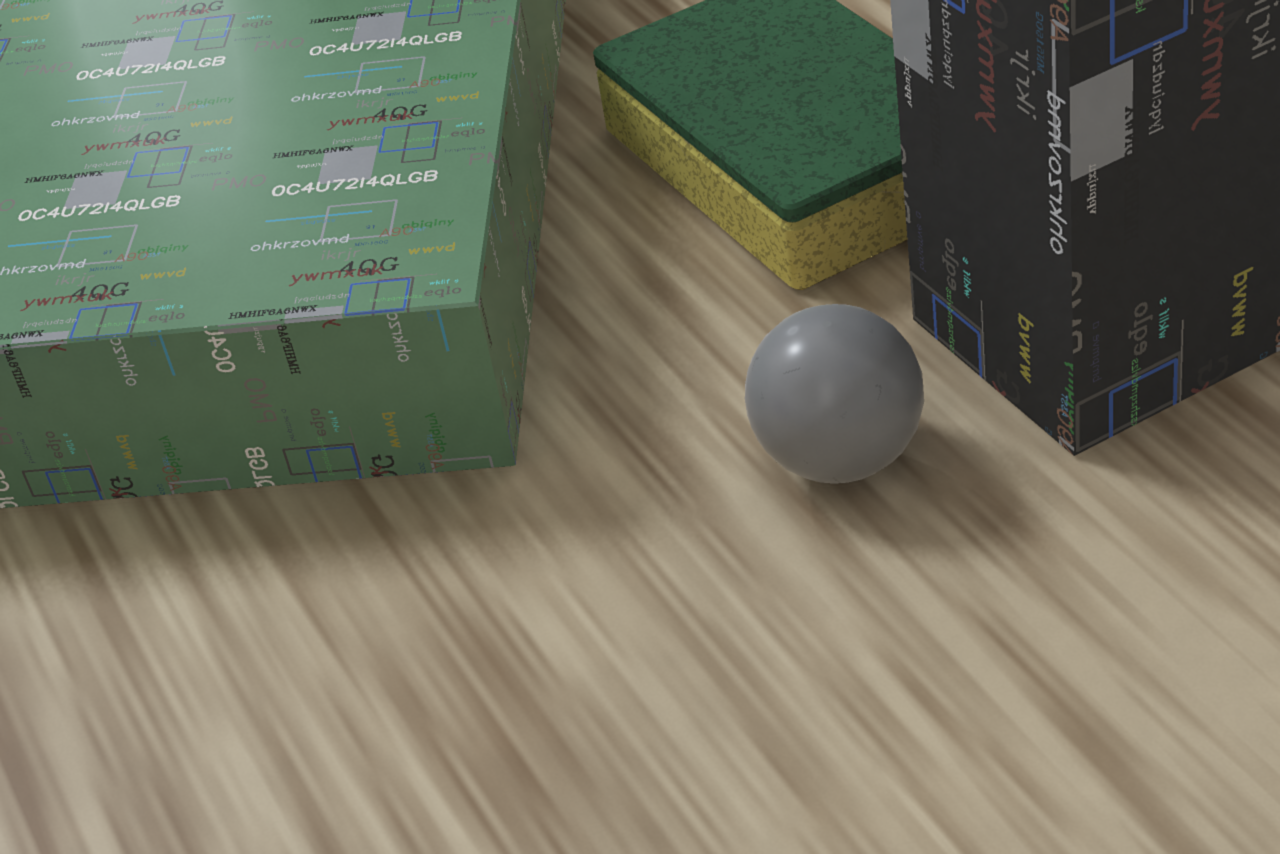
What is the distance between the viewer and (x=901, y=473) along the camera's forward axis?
53.6cm

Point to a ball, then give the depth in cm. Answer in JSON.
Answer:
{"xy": [834, 393], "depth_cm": 50.7}

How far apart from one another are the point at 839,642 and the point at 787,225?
0.132 meters

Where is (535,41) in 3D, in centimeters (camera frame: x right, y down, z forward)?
(-3.1, -11.4, 65.2)

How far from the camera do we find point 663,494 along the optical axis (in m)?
0.542

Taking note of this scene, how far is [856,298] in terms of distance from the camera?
589 mm

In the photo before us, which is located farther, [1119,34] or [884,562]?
[884,562]

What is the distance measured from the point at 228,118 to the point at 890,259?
0.604 feet

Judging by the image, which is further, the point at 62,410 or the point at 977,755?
the point at 62,410

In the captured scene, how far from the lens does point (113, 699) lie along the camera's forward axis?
0.514 m

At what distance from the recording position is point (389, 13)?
0.632 m

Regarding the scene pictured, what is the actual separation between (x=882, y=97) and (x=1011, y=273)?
0.105 metres

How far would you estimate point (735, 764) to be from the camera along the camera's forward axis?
47.4cm

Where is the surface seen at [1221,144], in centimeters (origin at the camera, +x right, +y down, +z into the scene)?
(13.1, -6.4, 49.7)

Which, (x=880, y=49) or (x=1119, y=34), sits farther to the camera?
(x=880, y=49)

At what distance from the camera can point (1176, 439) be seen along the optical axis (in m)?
0.531

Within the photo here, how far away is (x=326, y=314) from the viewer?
527mm

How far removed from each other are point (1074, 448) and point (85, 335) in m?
0.240
